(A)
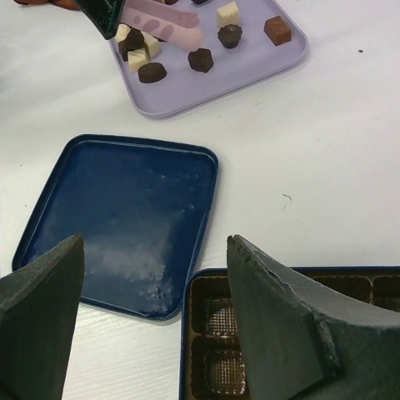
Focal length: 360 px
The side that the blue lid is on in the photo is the left.
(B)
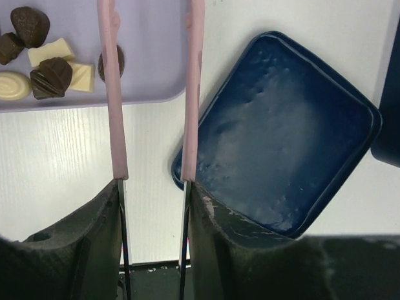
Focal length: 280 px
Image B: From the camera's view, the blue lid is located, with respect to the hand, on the right.
